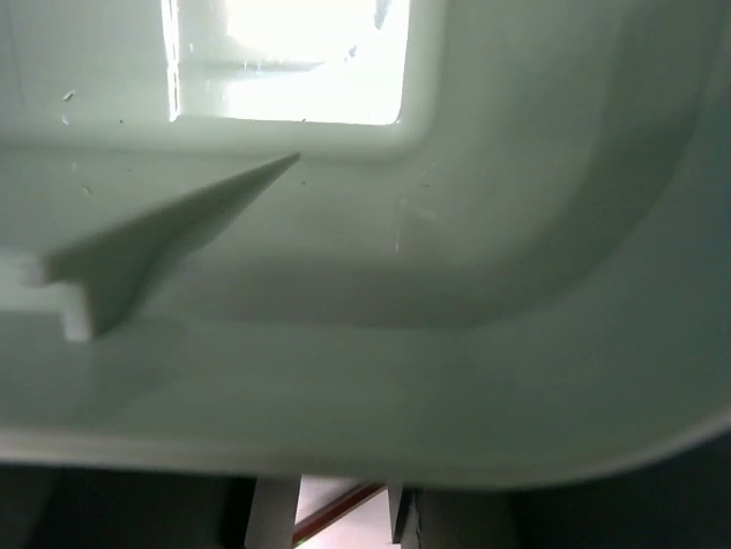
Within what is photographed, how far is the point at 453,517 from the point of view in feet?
0.184

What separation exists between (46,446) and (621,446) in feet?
0.138

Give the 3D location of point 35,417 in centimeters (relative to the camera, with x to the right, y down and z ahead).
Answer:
(-2.5, 1.1, 3.3)

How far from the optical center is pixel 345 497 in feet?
0.555

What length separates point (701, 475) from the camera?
3.1cm

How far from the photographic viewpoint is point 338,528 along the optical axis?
0.175 m

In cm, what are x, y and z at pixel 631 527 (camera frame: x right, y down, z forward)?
(1.8, 1.7, 3.0)

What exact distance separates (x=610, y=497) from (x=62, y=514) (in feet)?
0.132

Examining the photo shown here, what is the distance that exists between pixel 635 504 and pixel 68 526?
1.65 inches

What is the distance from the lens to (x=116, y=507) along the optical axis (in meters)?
0.041

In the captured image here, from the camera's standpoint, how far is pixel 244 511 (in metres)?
0.070

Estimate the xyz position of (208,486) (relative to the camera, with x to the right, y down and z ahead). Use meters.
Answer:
(-0.020, 0.027, 0.057)

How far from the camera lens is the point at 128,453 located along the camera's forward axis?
0.042 m

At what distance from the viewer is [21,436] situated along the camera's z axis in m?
0.033

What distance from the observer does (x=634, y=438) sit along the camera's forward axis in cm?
3.3
